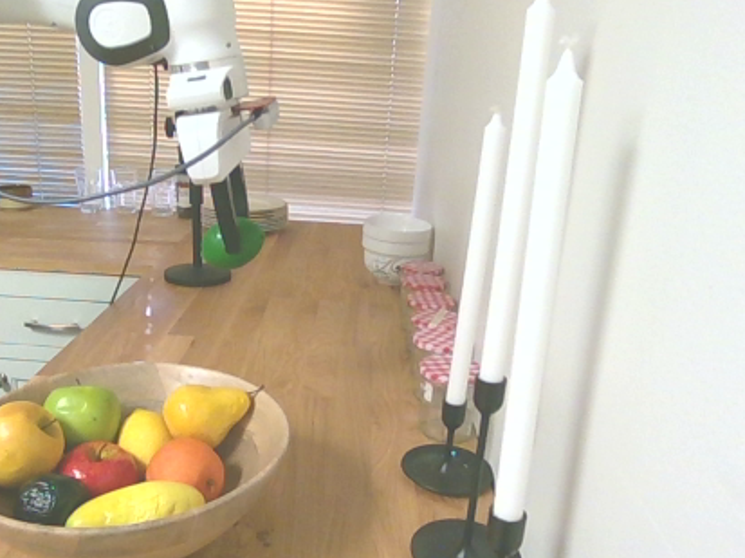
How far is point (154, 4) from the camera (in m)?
0.76
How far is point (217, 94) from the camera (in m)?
0.75
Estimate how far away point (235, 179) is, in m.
0.90
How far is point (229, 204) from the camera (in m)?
0.84
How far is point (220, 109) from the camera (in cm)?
76.9
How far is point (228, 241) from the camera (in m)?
0.87
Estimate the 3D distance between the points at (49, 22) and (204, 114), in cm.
28.8
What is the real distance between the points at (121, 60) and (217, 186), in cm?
17.2
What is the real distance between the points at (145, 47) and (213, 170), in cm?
15.5
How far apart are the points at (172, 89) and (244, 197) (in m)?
0.18
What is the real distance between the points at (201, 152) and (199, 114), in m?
0.04
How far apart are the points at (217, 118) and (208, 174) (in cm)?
6.0
